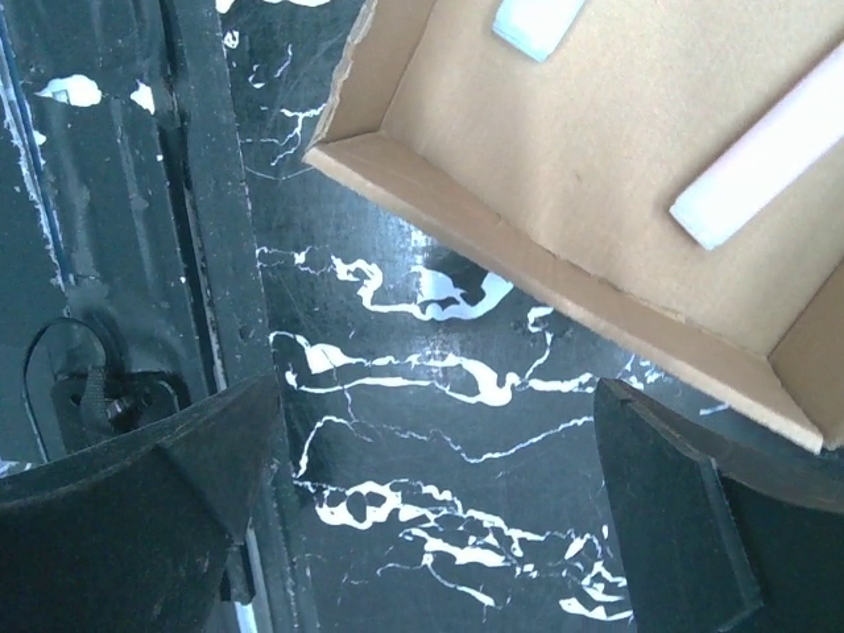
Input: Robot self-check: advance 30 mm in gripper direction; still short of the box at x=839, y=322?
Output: Yes
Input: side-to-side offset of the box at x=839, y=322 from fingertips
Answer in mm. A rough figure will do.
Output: 140 mm to the right
